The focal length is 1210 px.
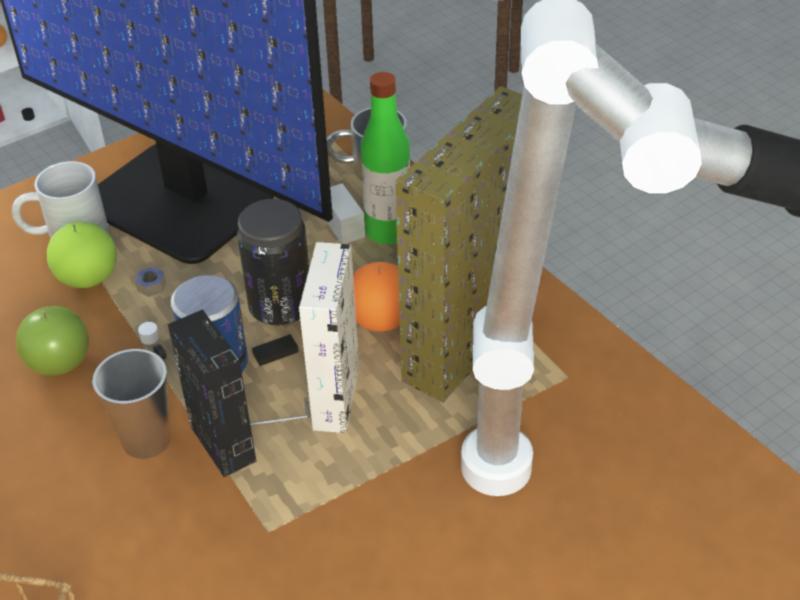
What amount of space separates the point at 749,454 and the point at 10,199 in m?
1.008

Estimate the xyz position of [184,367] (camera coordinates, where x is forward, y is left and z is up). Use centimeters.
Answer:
(123.6, 22.0, -6.9)

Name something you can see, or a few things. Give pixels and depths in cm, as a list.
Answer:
- block (346, 216): 152.5 cm
- bottle (383, 160): 145.3 cm

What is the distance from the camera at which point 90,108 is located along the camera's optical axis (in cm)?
159.9

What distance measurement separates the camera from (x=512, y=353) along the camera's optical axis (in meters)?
1.117

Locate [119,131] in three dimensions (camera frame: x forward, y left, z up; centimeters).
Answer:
(295.9, 68.7, 41.3)

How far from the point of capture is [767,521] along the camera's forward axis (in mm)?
1234

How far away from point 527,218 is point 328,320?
0.904ft

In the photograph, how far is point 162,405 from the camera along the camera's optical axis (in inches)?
49.83

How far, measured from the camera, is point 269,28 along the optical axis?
128.5cm

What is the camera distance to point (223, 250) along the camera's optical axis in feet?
5.071

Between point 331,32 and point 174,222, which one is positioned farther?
point 331,32

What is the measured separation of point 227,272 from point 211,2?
35.2 centimetres

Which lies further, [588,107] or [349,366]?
[349,366]

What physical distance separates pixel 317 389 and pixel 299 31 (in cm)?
37.6

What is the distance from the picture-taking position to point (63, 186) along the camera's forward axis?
1550mm

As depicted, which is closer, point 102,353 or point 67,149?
point 102,353

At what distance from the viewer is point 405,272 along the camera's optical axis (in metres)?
1.252
